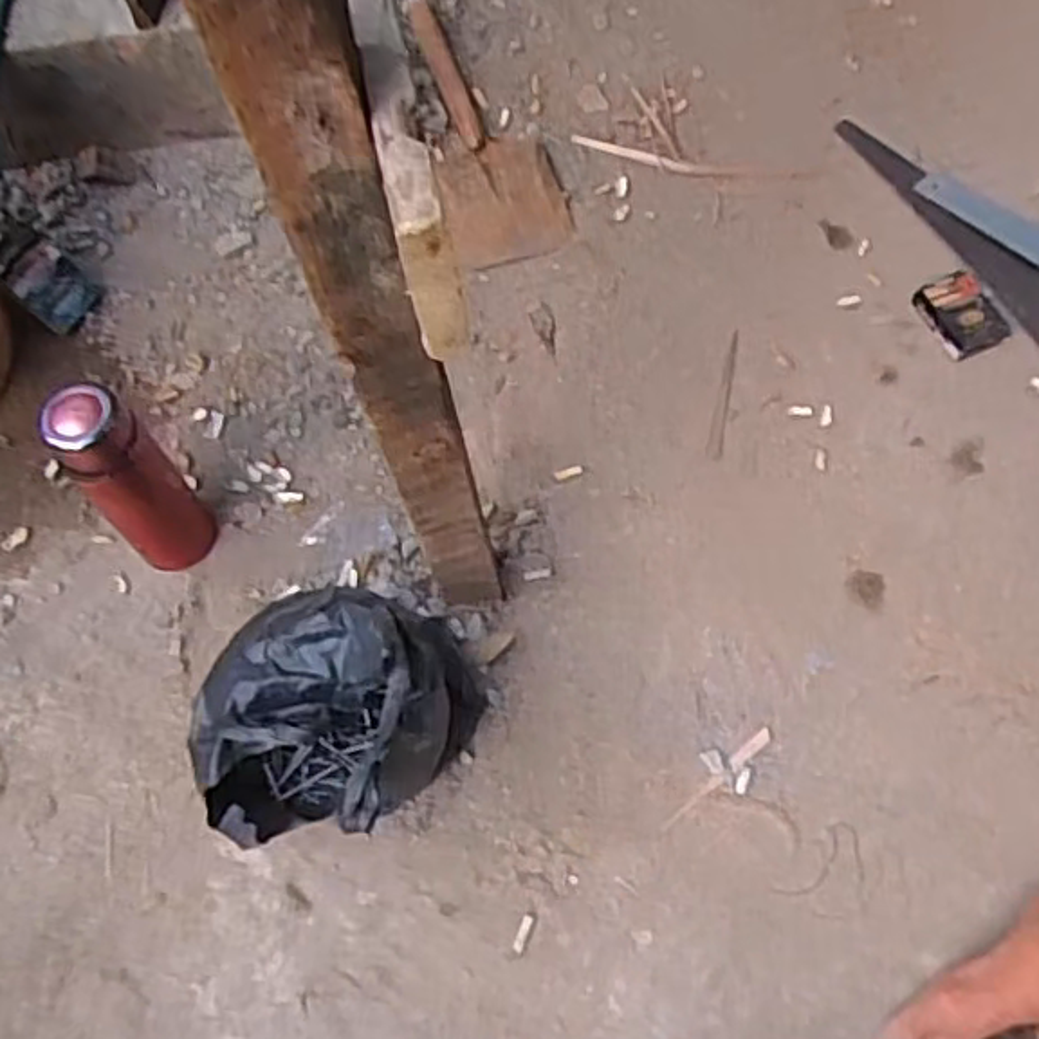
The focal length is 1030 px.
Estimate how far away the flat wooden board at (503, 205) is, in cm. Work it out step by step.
Opposite edges: (488, 140), (518, 261)
Actual span ≈ 14.4 cm
Span in the image = sqrt((518 - 488)^2 + (261 - 140)^2) = 125 px
Depth = focal length * actual span / span in the image = 1030 * 14.4 / 125 = 118.7 cm
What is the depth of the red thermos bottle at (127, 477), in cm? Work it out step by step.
Opposite edges: (58, 389), (196, 564)
Actual span ≈ 20.3 cm
Span in the image = sqrt((196 - 58)^2 + (564 - 389)^2) = 223 px
Depth = focal length * actual span / span in the image = 1030 * 20.3 / 223 = 93.8 cm
